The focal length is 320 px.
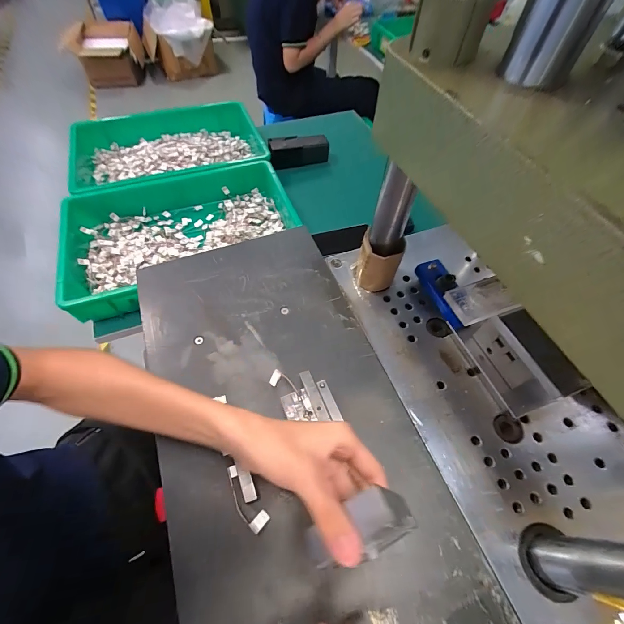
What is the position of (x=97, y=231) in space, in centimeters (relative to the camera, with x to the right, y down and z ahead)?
(-45.8, -17.3, 67.5)

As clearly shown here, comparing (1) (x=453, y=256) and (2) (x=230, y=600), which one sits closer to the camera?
(2) (x=230, y=600)

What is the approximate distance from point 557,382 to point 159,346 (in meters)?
0.487

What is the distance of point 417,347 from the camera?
45.5 cm

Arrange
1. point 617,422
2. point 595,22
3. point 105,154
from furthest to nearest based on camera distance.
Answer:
point 105,154 → point 617,422 → point 595,22

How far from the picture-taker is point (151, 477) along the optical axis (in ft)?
1.595

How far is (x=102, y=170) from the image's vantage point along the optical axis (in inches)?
31.03

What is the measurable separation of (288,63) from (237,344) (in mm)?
1392

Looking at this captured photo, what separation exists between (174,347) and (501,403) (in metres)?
0.452

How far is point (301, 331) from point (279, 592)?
0.292 m

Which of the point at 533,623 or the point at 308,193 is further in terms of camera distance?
the point at 308,193

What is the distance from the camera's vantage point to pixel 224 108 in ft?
2.652

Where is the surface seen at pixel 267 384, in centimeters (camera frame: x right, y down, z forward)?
(-5.9, 9.7, 42.3)

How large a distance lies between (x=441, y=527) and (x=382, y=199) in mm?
374

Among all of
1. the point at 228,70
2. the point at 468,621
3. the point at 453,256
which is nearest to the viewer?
the point at 468,621

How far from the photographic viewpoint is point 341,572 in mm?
314

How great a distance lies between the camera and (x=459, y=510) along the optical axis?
34.6 cm

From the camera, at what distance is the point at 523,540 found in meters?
0.336

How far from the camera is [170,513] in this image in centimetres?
34.1

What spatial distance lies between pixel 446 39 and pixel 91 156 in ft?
2.937

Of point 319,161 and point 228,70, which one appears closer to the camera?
point 319,161

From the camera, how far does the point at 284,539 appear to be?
13.09 inches

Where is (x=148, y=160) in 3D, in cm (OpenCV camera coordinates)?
(-38.9, -36.1, 75.1)
